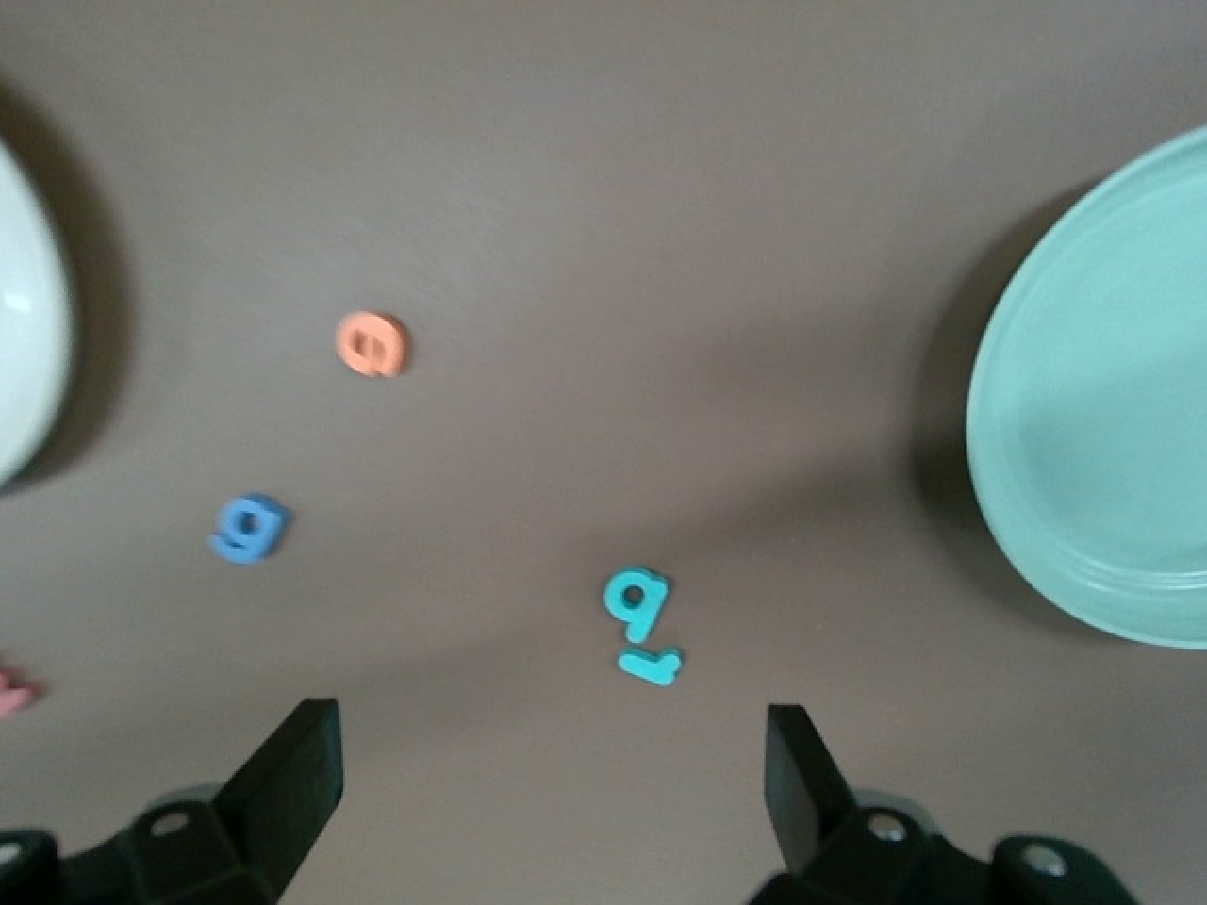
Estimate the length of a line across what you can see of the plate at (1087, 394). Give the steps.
Actual size ≈ 16.5 cm
Opposite edges: (1087, 195), (1087, 621)
Apparent size = 621 - 195 = 426 px
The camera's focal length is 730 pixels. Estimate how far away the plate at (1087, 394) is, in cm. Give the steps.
Distance from the camera = focal length * actual size / apparent size = 730 * 16.5 / 426 = 28.3 cm
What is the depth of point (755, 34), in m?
0.27
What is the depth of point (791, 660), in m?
0.33
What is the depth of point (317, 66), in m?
0.29
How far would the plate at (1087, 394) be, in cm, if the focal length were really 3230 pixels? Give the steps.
Distance from the camera = focal length * actual size / apparent size = 3230 * 16.5 / 426 = 125.1 cm
